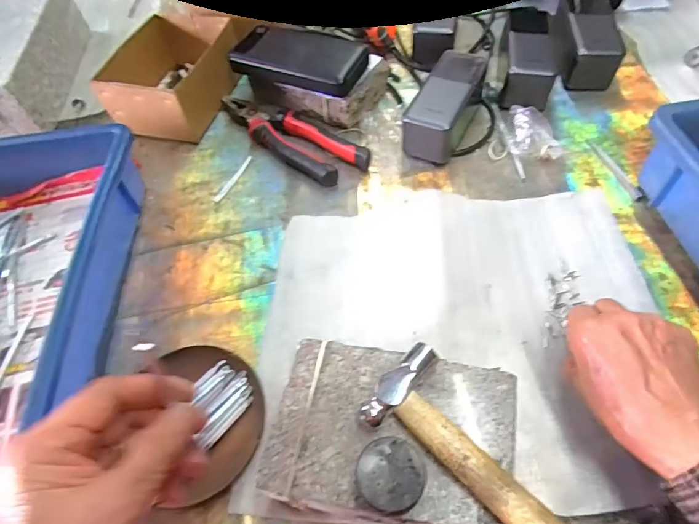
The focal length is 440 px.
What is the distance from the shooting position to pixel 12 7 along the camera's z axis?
0.576 m

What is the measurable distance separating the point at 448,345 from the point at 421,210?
0.124 meters

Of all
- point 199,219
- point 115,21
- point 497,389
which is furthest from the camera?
point 115,21

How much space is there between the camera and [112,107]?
0.508m

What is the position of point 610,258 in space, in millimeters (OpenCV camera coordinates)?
(236, -4, 401)

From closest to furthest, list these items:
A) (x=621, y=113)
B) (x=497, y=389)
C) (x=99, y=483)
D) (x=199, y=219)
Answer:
(x=99, y=483) → (x=497, y=389) → (x=199, y=219) → (x=621, y=113)

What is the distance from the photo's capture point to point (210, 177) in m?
0.495

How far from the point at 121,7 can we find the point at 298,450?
751 millimetres

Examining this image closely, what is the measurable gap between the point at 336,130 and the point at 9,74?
0.371 meters

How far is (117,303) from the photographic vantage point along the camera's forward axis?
41.0 centimetres

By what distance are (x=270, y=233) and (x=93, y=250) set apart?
15.5cm

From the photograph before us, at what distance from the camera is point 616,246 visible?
15.98 inches

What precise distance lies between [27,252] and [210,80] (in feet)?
0.891

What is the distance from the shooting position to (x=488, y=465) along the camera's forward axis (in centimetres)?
24.4

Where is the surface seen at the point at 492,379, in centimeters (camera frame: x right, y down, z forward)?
(9.3, 7.6, 28.7)

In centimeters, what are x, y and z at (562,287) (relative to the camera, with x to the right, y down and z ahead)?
(18.7, 2.2, 38.9)

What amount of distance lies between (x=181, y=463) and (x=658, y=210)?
17.45 inches

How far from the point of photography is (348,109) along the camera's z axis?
0.499 metres

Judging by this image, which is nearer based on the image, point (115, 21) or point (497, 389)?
point (497, 389)

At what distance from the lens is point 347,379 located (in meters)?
0.295

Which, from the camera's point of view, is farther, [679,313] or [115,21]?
[115,21]

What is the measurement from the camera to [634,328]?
0.911 ft

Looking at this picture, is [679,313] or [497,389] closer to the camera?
[497,389]
